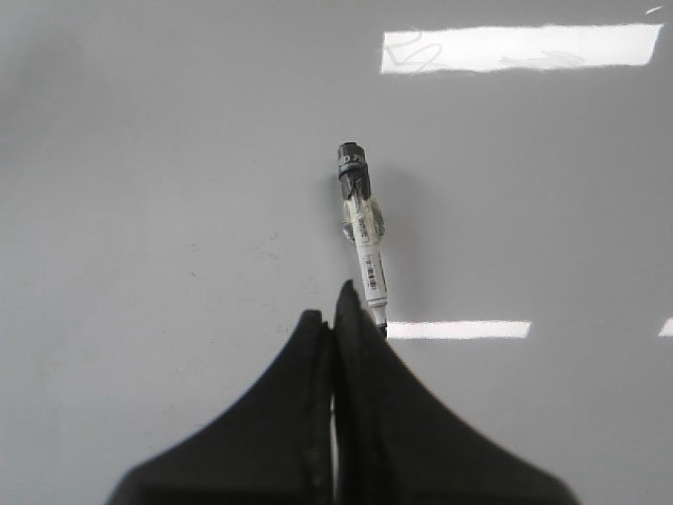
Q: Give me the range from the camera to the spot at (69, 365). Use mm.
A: That's 348 millimetres.
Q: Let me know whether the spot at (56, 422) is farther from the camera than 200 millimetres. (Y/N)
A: Y
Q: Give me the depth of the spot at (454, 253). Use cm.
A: Looks like 37.3 centimetres.
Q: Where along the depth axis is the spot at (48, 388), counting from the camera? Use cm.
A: Roughly 34.4 centimetres.
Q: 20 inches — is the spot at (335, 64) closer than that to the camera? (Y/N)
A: Y
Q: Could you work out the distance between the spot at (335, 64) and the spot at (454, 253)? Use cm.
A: The distance is about 17.3 centimetres.
